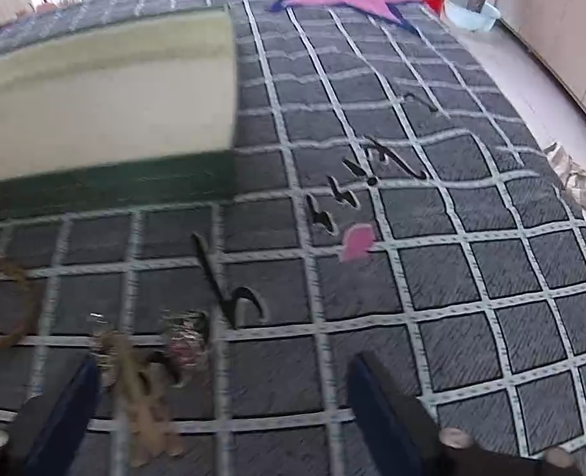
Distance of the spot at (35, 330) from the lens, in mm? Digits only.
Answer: 159
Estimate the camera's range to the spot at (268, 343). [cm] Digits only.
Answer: 16.4
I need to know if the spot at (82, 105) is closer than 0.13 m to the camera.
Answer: No.
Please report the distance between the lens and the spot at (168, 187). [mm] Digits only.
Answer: 197
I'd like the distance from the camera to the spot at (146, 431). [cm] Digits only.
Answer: 13.7
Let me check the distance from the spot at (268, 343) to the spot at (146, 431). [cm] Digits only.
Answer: 6.3
